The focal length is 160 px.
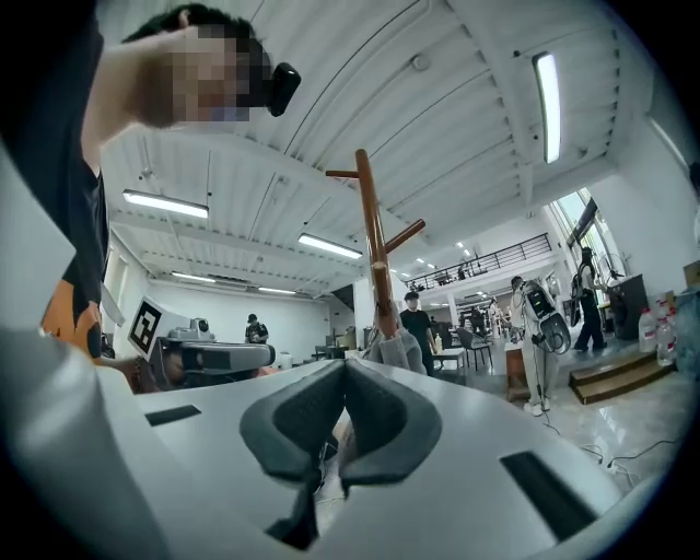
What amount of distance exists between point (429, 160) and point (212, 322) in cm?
623.2

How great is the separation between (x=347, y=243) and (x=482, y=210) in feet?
8.237

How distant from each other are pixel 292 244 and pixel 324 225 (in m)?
0.879

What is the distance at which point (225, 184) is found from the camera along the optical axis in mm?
1555

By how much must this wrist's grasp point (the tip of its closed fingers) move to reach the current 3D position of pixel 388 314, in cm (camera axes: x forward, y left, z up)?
(14.8, -6.9, -0.6)

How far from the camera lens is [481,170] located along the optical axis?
4.944 ft

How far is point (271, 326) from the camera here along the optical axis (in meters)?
4.799

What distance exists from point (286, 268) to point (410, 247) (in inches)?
121.88

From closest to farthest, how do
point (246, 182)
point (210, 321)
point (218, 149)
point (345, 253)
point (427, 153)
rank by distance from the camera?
point (218, 149), point (427, 153), point (246, 182), point (345, 253), point (210, 321)

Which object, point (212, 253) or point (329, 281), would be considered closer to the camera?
point (212, 253)

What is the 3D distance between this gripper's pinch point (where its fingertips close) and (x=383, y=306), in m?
0.160

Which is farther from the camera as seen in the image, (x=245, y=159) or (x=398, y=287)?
(x=398, y=287)

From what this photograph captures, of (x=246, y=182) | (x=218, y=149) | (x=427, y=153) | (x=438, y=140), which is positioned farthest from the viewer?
(x=246, y=182)

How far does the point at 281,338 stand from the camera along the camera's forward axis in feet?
15.662

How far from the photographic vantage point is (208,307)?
13.283 ft

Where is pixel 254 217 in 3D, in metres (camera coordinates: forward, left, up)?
(2.215, 1.444, 0.913)

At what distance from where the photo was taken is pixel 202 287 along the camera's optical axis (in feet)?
13.216

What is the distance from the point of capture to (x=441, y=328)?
105.22 inches

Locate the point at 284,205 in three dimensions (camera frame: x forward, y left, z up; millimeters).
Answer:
(2069, 887, 991)

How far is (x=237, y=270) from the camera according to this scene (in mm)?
3989

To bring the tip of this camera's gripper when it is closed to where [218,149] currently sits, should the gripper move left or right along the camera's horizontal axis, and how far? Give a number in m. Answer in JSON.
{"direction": "left", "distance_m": 1.175}

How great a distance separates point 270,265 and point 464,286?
6.888 m

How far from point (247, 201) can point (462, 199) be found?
10.030 ft

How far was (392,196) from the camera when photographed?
2058mm

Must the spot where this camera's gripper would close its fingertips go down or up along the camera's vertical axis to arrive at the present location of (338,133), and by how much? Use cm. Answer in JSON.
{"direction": "up", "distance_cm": 137.0}

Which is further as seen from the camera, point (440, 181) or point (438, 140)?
point (440, 181)

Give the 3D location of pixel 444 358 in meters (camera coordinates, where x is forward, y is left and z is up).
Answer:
(2.172, -1.451, -1.239)
